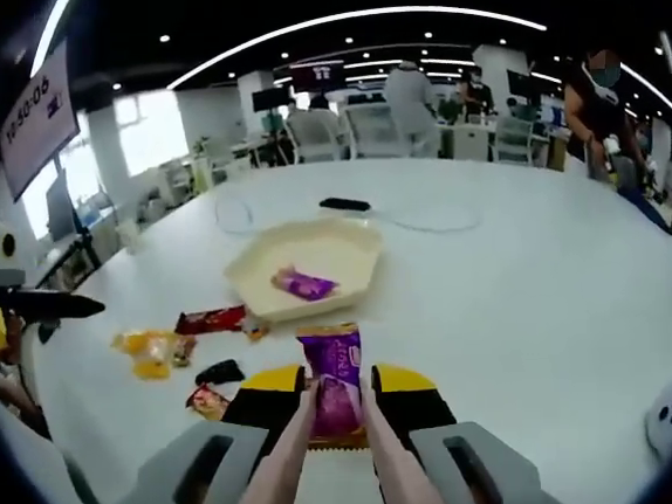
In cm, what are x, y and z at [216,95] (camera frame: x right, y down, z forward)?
(-287.6, -374.0, 454.1)

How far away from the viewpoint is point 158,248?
512 mm

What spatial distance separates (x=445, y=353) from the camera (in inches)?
7.87

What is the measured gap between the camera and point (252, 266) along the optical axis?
1.165ft

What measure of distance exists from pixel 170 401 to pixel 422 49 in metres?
6.519

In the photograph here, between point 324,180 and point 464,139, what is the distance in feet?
7.089

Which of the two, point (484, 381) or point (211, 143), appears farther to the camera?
point (211, 143)

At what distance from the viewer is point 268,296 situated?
302 mm

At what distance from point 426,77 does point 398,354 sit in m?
2.356

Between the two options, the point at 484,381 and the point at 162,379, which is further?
the point at 162,379

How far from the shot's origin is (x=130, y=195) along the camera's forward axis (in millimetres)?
3307

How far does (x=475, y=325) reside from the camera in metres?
0.218

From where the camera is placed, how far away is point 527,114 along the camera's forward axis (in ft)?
7.334

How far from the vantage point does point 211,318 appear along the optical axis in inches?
10.44

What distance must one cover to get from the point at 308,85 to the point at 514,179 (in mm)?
2504

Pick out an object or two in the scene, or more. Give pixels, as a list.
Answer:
- purple snack packet (335, 388)

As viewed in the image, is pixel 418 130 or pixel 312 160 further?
pixel 312 160

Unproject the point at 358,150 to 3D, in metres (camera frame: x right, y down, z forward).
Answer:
(0.177, -0.795, 1.817)
